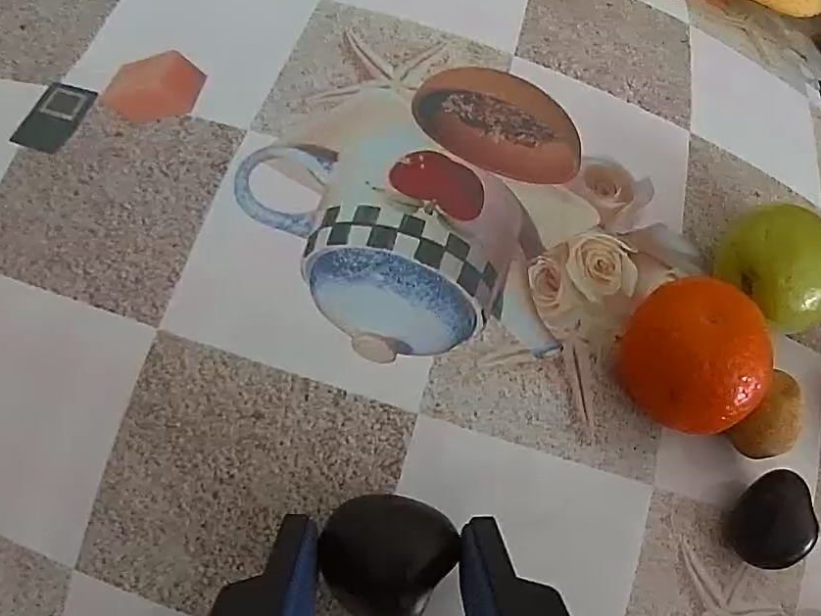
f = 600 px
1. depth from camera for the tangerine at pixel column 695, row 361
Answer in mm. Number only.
126
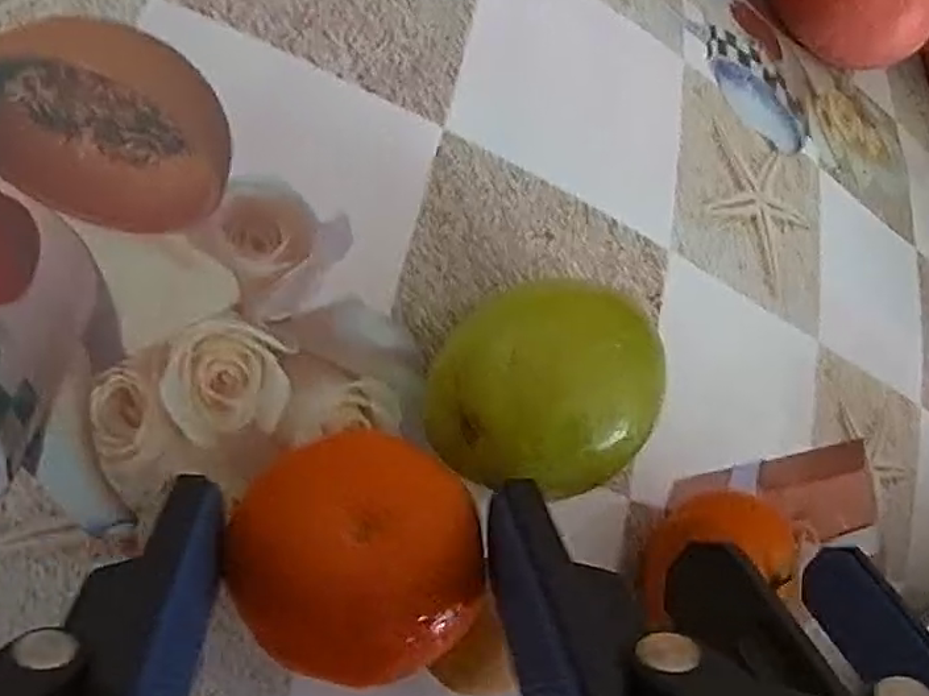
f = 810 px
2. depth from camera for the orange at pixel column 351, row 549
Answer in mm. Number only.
108
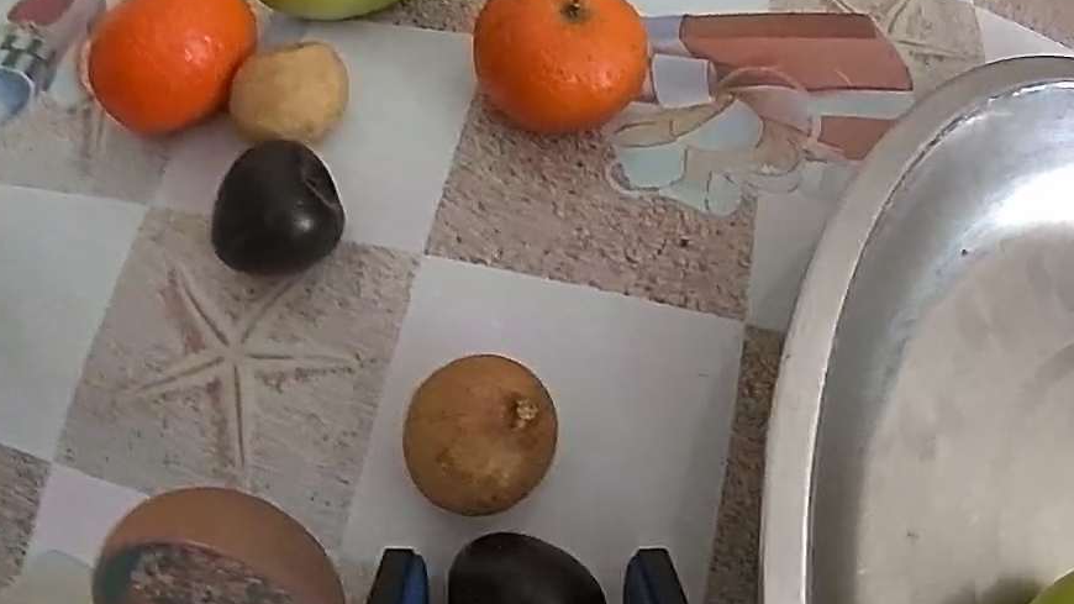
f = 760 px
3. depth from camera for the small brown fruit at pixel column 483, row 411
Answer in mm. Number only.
119
